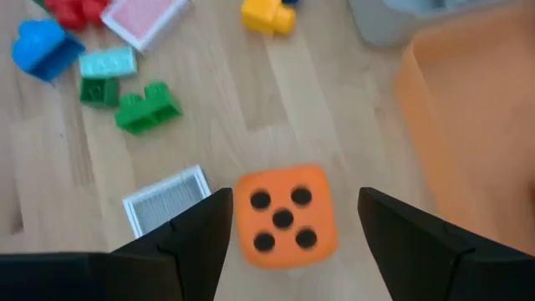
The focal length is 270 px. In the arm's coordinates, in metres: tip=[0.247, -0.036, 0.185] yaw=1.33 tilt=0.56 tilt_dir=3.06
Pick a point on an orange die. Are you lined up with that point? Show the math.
Orange die: pixel (282, 204)
Where the gripper would land: (295, 200)
Offset right in the picture ≈ -0.010 m
Offset up in the picture ≈ -0.002 m
Picture right, in the arm's axes = (cos(yaw), sin(yaw)) = (cos(1.33), sin(1.33)) = (0.238, 0.971)
Picture up, in the arm's axes = (-sin(yaw), cos(yaw)) = (-0.971, 0.238)
Move = offset right × picture right + offset up × picture up = -0.010 × (0.238, 0.971) + (-0.002) × (-0.971, 0.238) = (0.000, -0.010) m
New position = tip + move = (0.247, -0.036) + (0.000, -0.010) = (0.247, -0.046) m
Length of the move = √(0.000² + (-0.010)²) = 0.010 m
Lined up (within 0.02 m)? 0.010 < 0.02, so yes
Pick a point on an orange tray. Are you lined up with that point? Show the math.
Orange tray: pixel (465, 80)
Where the gripper would land: (295, 200)
Offset right in the picture ≈ 0.189 m
Offset up in the picture ≈ 0.131 m
Picture right, in the arm's axes = (cos(yaw), sin(yaw)) = (cos(1.33), sin(1.33)) = (0.238, 0.971)
Picture up, in the arm's axes = (-sin(yaw), cos(yaw)) = (-0.971, 0.238)
Move = offset right × picture right + offset up × picture up = 0.189 × (0.238, 0.971) + 0.131 × (-0.971, 0.238) = (-0.082, 0.215) m
New position = tip + move = (0.247, -0.036) + (-0.082, 0.215) = (0.165, 0.179) m
Length of the move = √((-0.082)² + 0.215²) = 0.230 m
Lined up (within 0.02 m)? 0.230 ≥ 0.02, so no
